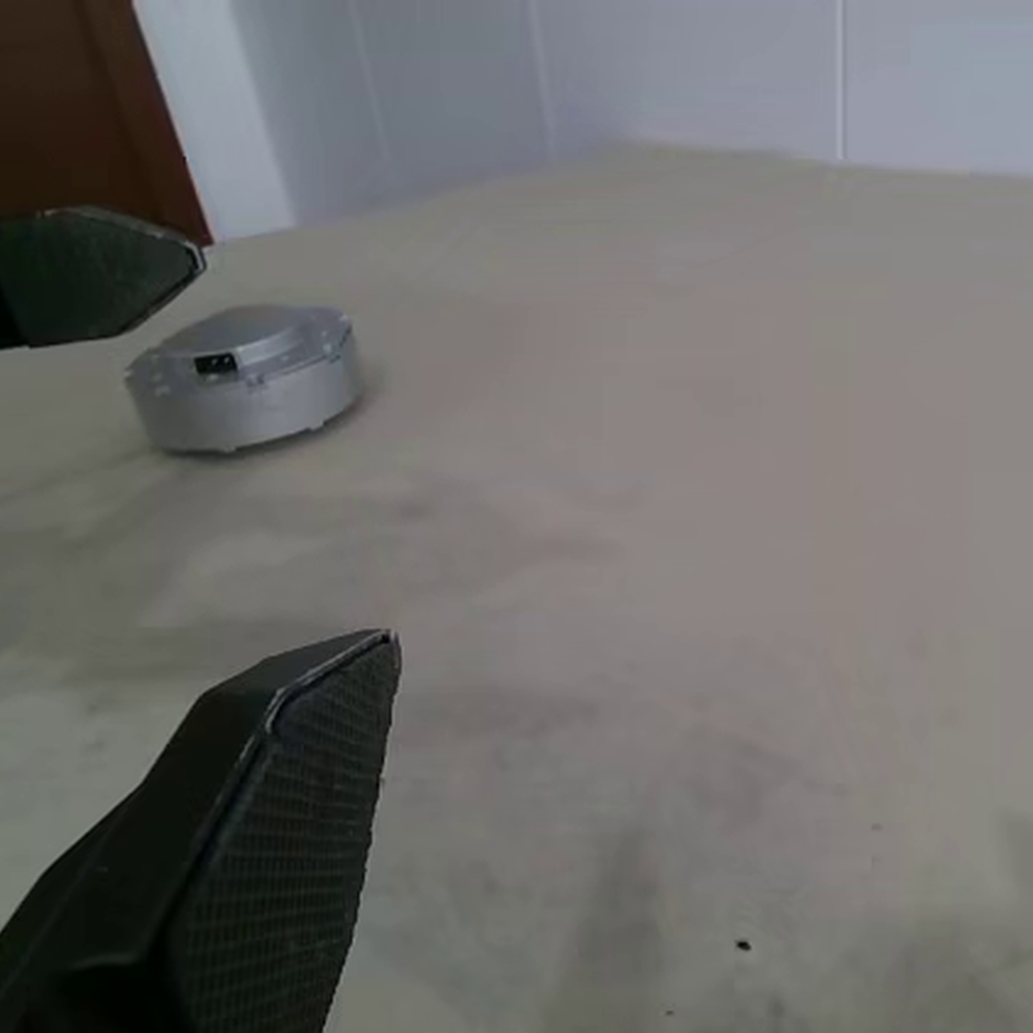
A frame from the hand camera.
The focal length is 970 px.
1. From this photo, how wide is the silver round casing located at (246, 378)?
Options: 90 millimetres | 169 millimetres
90 millimetres
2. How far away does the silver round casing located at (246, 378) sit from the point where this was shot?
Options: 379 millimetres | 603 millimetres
379 millimetres
